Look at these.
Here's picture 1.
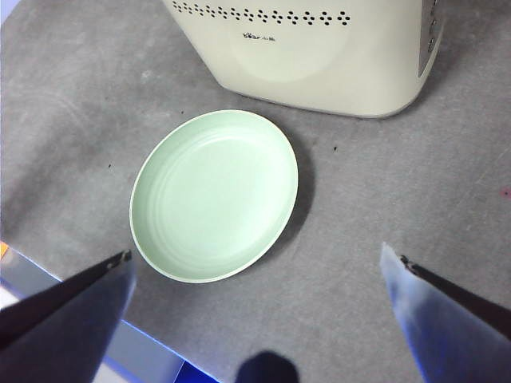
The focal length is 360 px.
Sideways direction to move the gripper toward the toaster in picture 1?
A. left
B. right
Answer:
B. right
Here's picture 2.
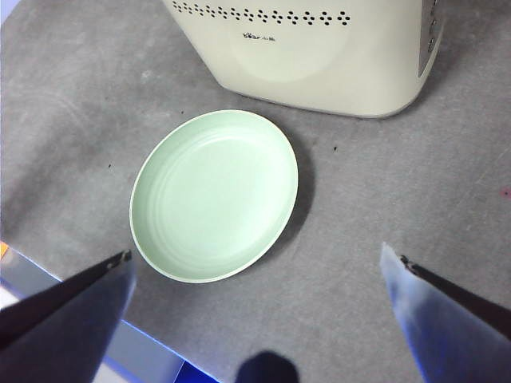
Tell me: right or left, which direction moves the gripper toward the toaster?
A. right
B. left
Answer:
A. right
